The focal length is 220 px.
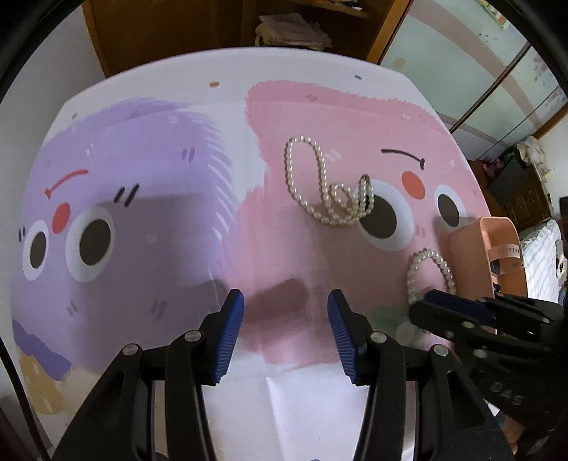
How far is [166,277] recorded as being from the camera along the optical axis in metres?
0.137

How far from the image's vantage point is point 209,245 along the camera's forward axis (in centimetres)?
14.8

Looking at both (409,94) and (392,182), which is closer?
(392,182)

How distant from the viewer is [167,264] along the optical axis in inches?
5.49

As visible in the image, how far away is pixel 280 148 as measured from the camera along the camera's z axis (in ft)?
0.595

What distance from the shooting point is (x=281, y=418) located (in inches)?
4.63

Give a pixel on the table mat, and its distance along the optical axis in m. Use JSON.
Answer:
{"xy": [142, 149], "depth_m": 0.163}

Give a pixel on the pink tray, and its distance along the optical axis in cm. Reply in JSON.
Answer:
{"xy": [465, 248], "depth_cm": 15.7}

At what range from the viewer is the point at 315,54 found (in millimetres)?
256

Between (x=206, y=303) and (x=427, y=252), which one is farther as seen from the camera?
(x=427, y=252)

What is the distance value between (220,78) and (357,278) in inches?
10.54

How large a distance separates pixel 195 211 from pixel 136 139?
0.114 m

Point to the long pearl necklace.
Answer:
(325, 184)

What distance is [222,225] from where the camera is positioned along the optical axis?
154mm

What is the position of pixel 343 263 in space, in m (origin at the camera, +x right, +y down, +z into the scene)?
(0.046, 0.017, 0.158)

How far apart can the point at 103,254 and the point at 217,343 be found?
0.447 feet

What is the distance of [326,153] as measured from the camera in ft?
0.615

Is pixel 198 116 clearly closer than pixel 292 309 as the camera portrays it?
No

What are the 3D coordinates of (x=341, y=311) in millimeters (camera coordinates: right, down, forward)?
(27, 33, 96)

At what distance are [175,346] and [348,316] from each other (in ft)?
0.241

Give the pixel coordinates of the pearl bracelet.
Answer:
[427, 273]
